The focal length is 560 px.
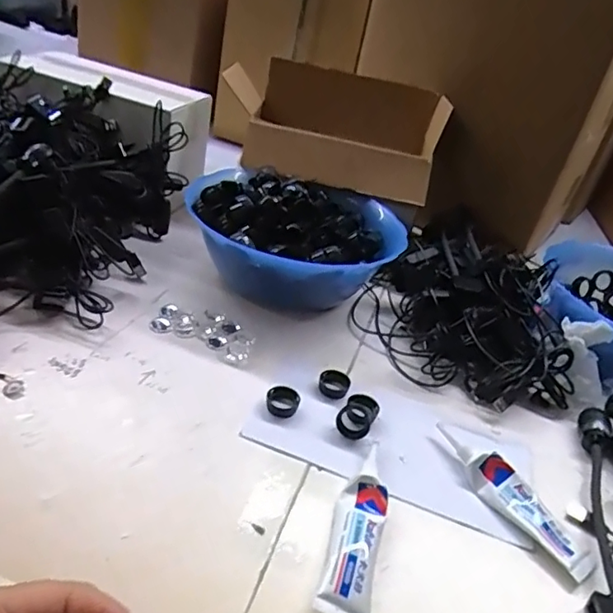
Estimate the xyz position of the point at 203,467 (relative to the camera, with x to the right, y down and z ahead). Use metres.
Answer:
(-0.077, 0.120, 0.414)

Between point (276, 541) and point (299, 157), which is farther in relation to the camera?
point (299, 157)

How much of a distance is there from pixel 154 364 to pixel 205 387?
0.181 feet

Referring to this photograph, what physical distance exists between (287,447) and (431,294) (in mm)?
236

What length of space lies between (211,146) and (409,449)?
74.3 cm

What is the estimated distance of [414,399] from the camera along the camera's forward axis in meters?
0.532

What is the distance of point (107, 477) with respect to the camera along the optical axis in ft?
1.289

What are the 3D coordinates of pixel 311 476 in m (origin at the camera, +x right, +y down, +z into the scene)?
(0.003, 0.131, 0.428)

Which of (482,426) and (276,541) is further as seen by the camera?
(482,426)

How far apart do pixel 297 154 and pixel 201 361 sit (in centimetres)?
31.5

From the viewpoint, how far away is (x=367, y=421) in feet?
1.576

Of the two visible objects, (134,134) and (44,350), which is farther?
(134,134)

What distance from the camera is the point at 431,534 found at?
40.7cm

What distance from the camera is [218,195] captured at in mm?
606

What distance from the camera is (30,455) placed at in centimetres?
39.7

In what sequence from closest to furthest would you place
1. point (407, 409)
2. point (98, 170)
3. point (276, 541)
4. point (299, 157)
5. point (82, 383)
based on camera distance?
point (276, 541)
point (82, 383)
point (407, 409)
point (98, 170)
point (299, 157)

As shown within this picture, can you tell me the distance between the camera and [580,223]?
109.5cm

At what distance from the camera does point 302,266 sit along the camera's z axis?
53.0cm

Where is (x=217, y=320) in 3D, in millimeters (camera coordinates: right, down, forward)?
(-89, 15, 559)

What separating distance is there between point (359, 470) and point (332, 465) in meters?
0.026

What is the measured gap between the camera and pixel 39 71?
702 millimetres

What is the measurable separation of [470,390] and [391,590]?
239 millimetres

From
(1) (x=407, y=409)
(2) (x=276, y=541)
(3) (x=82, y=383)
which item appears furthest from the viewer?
(1) (x=407, y=409)
